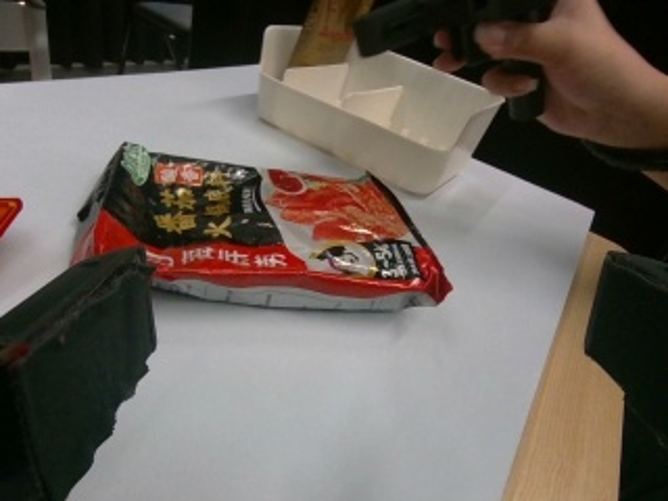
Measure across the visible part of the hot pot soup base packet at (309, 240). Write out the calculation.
Actual size ≈ 21.4 cm
Opposite edges: (82, 210), (435, 257)
Size in pixels = √((435 - 82)² + (257 - 210)²) = 356 px
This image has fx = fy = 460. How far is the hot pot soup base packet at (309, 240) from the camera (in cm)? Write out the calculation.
Distance = focal length · actual size / size in pixels = 460 · 21.4 / 356 = 27.7 cm
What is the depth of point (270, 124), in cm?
49.2
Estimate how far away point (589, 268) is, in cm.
44.3
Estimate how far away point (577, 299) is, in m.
0.386
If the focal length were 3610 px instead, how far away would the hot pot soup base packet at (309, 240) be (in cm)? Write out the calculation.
Distance = focal length · actual size / size in pixels = 3610 · 21.4 / 356 = 217.0 cm
